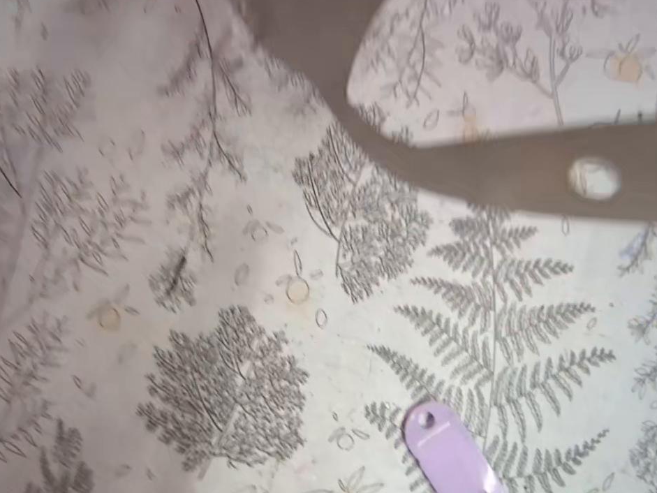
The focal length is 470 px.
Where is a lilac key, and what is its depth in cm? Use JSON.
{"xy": [443, 445], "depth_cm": 18.0}
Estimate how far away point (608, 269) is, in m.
0.197
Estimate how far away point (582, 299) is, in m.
0.195
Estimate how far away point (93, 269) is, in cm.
17.9
